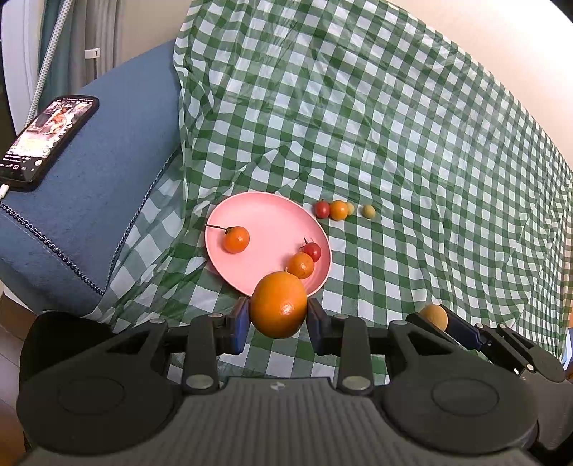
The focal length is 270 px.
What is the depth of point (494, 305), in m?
0.498
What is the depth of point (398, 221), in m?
0.573
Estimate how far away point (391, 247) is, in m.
0.515
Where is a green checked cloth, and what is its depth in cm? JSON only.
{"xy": [411, 151], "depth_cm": 62.7}
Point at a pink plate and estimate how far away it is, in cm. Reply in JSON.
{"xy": [265, 222], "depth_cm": 43.7}
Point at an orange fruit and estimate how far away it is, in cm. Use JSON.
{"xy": [278, 309], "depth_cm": 13.1}
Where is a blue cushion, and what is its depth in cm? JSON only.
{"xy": [107, 161], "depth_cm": 24.4}
